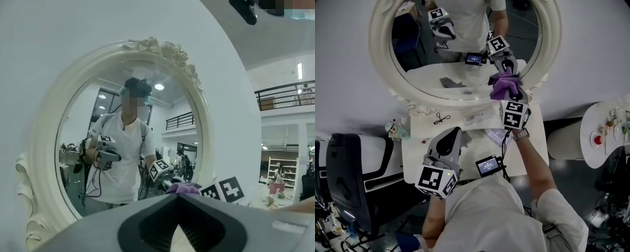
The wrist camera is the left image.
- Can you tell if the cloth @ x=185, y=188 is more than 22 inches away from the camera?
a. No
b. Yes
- a
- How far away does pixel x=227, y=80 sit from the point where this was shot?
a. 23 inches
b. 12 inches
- a
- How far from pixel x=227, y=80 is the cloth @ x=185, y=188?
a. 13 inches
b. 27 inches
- b
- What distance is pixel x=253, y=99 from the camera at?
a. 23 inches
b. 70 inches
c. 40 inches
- c
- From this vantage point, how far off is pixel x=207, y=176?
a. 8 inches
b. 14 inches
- b
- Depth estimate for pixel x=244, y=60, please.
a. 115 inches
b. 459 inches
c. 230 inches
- a
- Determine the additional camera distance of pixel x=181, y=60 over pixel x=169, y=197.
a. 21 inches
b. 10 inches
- b
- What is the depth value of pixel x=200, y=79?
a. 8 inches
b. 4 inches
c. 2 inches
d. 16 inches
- d
